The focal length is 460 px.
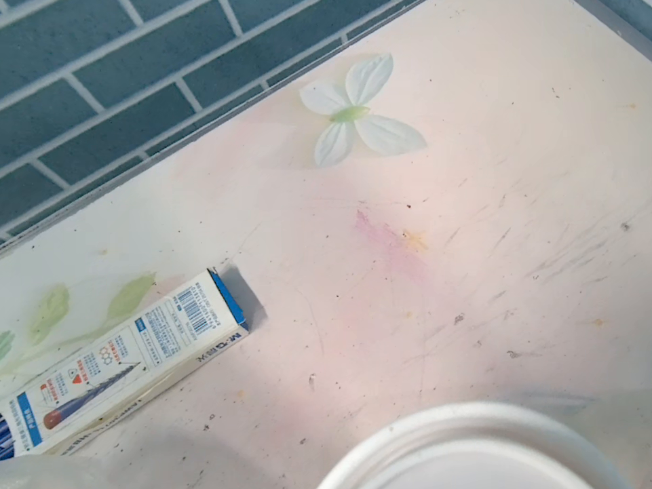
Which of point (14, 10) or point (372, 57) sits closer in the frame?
point (14, 10)

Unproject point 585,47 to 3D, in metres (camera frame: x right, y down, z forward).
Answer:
(0.220, -0.159, 0.368)

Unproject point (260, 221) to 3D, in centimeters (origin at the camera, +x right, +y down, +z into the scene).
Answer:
(-4.3, -1.3, 37.0)

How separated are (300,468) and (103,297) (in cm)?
18.5

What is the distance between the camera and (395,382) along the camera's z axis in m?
0.283

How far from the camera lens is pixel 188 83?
0.462 m

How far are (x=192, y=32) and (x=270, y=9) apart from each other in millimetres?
67

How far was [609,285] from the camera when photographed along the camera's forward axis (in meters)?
0.271

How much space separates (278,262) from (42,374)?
151mm

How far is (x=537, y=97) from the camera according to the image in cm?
36.0

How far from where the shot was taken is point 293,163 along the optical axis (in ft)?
1.266

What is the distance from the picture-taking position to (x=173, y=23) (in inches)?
16.73

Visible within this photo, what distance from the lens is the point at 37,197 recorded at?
0.466 meters

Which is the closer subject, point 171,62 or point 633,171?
point 633,171

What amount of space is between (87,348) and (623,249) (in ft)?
1.170

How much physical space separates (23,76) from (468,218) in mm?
322

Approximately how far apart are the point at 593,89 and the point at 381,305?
9.56 inches

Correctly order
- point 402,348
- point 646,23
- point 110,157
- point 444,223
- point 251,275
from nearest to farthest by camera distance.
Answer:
point 402,348 → point 444,223 → point 251,275 → point 646,23 → point 110,157

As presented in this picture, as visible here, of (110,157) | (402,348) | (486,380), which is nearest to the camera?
(486,380)

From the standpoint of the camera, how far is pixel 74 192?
1.570 ft

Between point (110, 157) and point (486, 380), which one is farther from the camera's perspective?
point (110, 157)

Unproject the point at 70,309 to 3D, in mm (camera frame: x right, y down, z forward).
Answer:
(-166, 46, 375)

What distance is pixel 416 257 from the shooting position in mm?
322
